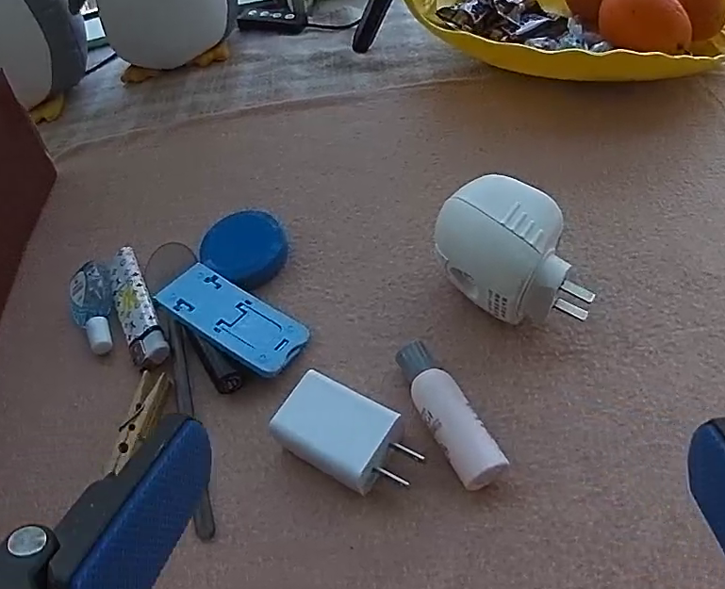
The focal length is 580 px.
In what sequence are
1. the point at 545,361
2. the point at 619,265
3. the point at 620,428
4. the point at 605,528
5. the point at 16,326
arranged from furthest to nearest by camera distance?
the point at 16,326 → the point at 619,265 → the point at 545,361 → the point at 620,428 → the point at 605,528

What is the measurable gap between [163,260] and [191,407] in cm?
9.3

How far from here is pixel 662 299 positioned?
0.889 ft

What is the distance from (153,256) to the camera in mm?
323

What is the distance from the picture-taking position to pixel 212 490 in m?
0.248

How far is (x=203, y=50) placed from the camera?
18.11 inches

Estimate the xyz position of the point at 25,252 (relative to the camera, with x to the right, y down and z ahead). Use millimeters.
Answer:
(-238, -25, 360)

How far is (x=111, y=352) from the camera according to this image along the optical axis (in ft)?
0.985

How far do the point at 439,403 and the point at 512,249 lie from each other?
0.239 ft

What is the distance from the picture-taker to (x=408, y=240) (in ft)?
1.042

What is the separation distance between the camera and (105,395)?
28.5cm

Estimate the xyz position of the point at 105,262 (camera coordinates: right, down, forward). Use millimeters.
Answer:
(-163, -18, 342)

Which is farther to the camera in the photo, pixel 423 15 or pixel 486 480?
pixel 423 15

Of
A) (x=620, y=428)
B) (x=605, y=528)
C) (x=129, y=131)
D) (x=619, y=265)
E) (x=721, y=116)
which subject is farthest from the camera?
(x=129, y=131)

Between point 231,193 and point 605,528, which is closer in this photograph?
point 605,528

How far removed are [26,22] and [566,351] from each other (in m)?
0.496

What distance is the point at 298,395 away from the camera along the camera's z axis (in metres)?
0.246

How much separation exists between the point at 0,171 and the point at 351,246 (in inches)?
9.68

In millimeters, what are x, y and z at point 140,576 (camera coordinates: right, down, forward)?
(-38, 46, 83)

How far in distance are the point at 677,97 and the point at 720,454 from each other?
0.372 m

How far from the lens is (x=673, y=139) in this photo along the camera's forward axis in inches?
13.43

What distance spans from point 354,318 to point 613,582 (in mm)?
175
